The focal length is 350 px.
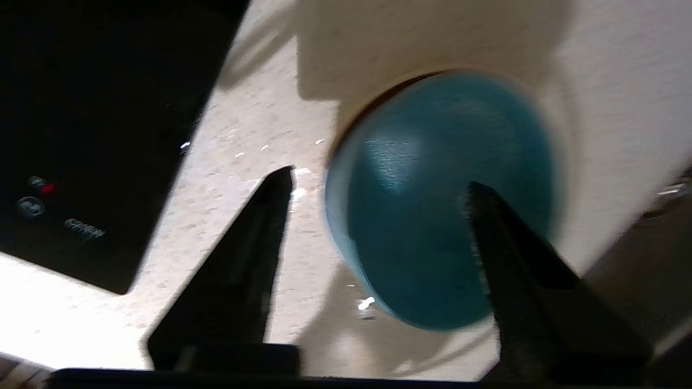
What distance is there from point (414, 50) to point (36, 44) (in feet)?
0.682

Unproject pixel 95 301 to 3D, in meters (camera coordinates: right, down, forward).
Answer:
(-0.186, 0.076, 0.257)

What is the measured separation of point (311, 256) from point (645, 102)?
0.836ft

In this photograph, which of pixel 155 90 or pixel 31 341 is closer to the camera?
pixel 155 90

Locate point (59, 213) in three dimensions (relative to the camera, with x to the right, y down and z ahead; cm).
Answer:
(-18.5, 0.9, 22.4)

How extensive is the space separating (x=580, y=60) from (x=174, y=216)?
0.932 ft

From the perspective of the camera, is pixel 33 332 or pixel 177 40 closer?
pixel 177 40

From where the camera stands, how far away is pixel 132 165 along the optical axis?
21.6cm

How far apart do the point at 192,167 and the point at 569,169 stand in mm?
260

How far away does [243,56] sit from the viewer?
0.200m

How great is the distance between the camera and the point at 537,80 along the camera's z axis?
0.224m

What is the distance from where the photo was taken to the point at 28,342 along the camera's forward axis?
267mm

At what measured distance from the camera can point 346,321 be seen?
283 millimetres

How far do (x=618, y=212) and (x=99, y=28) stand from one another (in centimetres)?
36.7

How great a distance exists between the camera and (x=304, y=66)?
0.674 ft

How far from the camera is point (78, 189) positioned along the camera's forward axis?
0.219 metres

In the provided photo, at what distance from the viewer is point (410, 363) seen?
12.07 inches

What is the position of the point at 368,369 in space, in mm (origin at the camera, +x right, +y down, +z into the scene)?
(19, 148, 305)

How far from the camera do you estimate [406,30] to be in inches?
7.97

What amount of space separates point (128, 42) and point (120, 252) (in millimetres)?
136
